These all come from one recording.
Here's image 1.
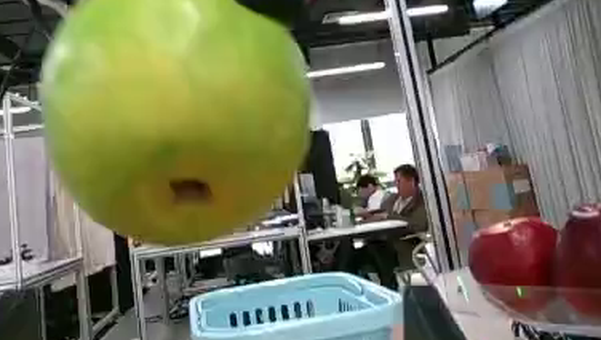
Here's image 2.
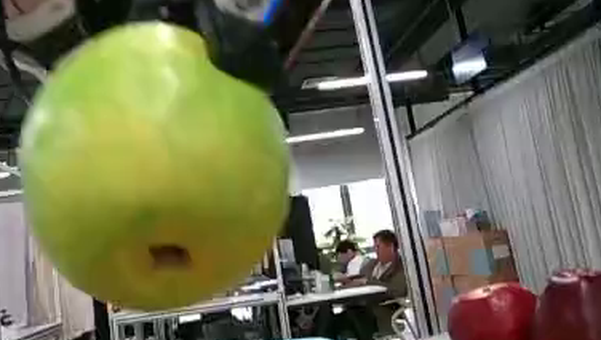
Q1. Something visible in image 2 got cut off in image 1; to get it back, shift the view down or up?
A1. Up

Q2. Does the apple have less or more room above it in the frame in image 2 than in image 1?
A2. More

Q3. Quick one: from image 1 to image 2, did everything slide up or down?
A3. Down

